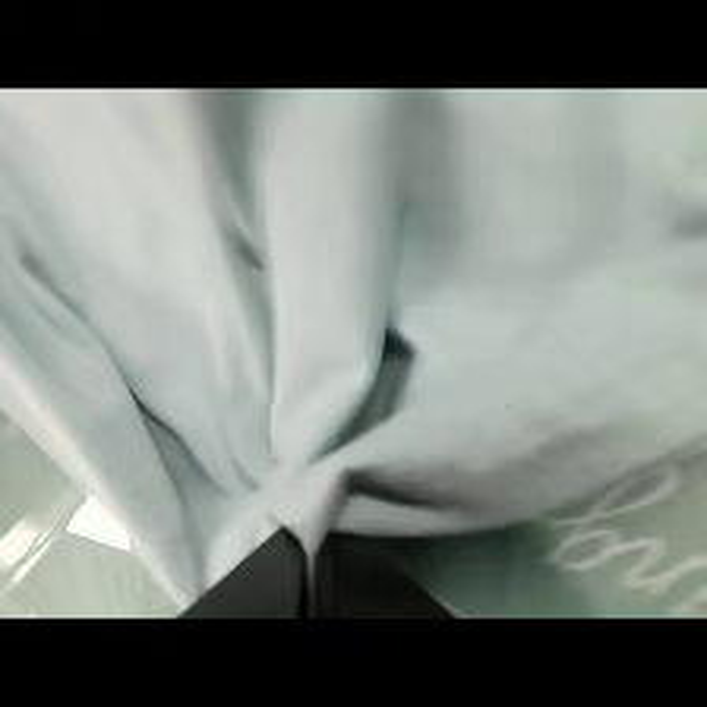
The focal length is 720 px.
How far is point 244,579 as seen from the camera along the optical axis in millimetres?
147

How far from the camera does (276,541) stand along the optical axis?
0.17 m

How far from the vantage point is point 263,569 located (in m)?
0.15

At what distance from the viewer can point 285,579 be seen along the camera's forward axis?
14.8cm

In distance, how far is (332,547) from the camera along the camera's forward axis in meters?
0.17

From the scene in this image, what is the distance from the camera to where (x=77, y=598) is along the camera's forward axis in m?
0.34

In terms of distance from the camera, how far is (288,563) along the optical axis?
6.17 inches

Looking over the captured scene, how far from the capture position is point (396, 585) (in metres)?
0.14
